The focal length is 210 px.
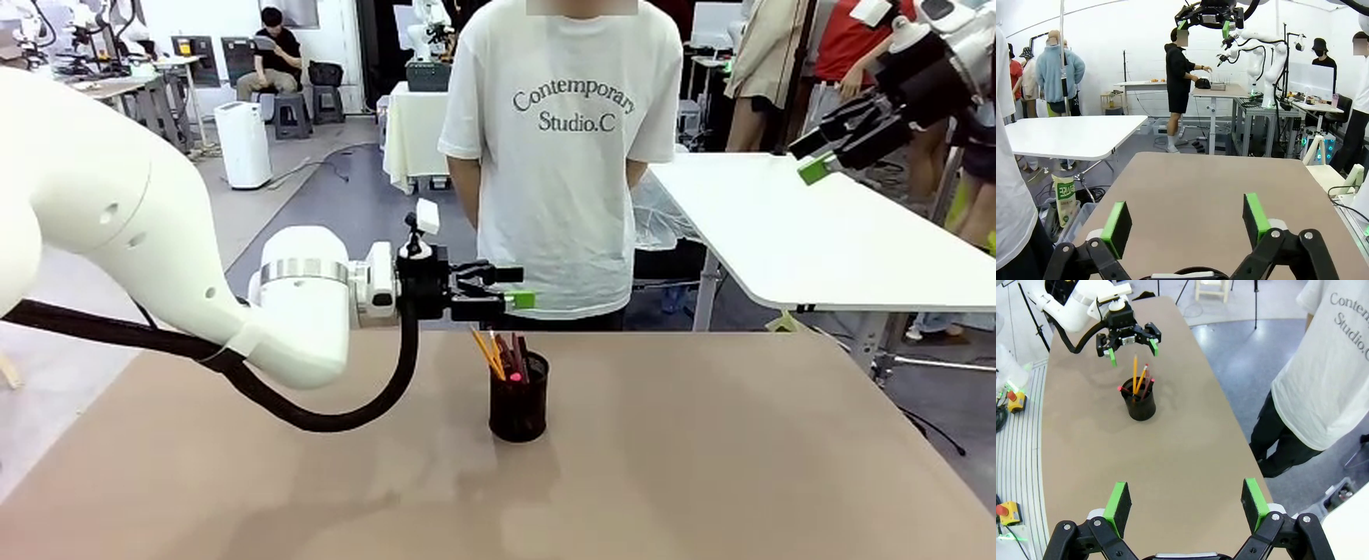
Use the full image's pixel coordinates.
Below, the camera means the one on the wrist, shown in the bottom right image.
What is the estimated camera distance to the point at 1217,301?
8.500ft

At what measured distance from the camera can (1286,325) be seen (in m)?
2.39

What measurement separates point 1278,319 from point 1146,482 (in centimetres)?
287.0

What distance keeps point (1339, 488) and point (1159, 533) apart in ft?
4.76

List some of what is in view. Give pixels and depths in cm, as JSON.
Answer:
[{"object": "pen holder", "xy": [1139, 403], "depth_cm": 51.8}, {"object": "pens", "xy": [1141, 379], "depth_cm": 52.5}]

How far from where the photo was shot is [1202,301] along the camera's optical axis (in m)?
2.58

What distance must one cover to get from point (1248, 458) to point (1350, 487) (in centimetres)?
133.6

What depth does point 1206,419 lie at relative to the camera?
0.60m

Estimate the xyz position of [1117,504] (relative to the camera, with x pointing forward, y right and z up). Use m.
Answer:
(0.107, -0.036, -0.044)

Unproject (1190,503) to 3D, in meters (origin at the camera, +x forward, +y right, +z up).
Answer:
(0.493, 0.020, -0.192)

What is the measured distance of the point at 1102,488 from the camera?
50.4 centimetres

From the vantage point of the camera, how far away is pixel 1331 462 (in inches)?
58.80

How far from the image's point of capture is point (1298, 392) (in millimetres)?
613

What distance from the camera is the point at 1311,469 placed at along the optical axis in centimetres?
147.2

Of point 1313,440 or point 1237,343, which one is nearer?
point 1313,440

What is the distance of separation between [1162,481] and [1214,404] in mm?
273

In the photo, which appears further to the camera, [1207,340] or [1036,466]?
[1207,340]

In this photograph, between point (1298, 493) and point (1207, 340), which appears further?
point (1207, 340)
